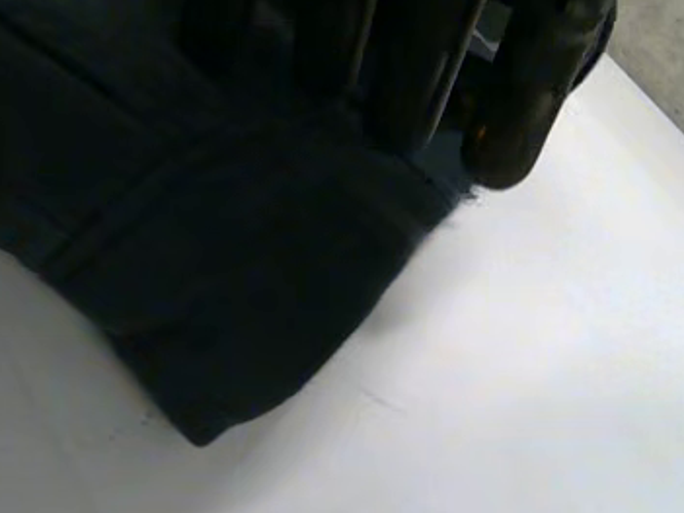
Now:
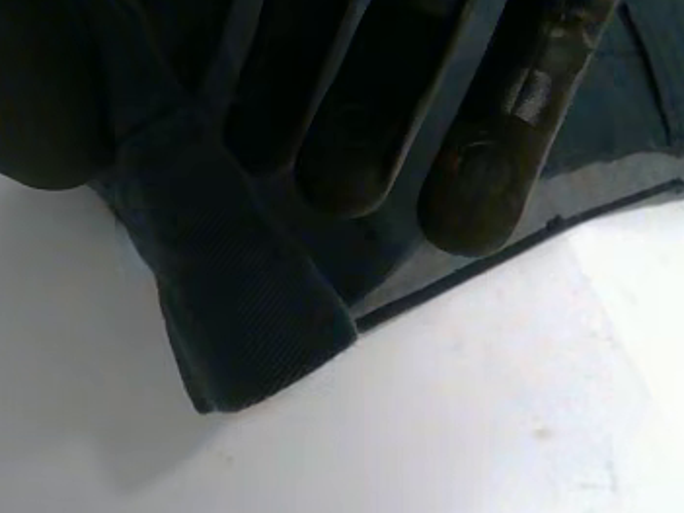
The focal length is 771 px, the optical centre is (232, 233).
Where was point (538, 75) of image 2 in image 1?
moved
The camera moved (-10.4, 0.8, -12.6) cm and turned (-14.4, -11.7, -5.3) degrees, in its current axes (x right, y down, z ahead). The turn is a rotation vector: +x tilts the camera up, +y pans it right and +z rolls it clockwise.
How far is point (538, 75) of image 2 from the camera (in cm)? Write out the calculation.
Same point in image 1: it moved, so can't triangulate
Depth ≈ 11.6 cm
